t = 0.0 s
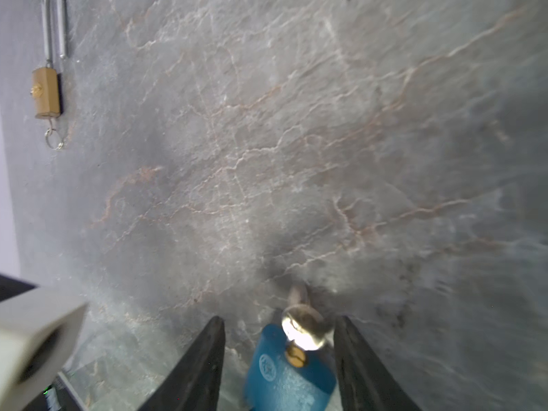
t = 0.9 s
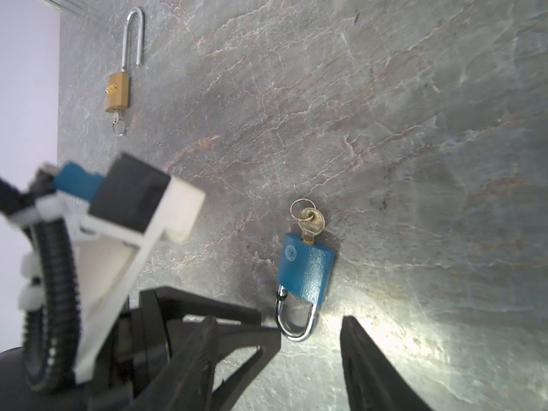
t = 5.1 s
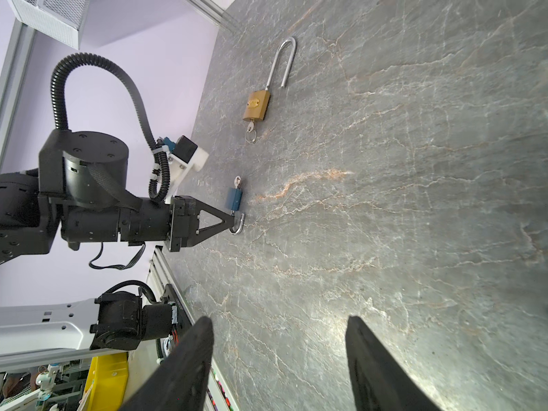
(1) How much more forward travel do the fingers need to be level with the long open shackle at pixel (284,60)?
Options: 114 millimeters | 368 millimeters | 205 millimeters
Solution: 368 millimeters
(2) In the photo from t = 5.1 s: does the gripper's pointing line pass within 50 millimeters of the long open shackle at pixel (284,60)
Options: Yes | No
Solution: No
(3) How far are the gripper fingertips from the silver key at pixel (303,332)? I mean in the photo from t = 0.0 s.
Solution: 14 millimeters
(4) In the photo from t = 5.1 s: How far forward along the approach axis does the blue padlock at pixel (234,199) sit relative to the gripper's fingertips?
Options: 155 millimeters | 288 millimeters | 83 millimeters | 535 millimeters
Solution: 288 millimeters
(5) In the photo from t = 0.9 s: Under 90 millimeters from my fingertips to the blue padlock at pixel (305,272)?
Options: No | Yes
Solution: Yes
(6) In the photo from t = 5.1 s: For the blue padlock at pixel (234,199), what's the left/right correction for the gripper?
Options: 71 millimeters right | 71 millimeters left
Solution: 71 millimeters left
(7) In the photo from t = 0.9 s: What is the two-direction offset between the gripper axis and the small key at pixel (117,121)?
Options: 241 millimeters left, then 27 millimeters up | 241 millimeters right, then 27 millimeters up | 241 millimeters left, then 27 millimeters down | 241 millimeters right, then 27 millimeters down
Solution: 241 millimeters left, then 27 millimeters up
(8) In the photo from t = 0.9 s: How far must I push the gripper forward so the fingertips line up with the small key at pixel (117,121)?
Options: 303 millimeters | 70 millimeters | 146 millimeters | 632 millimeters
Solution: 303 millimeters
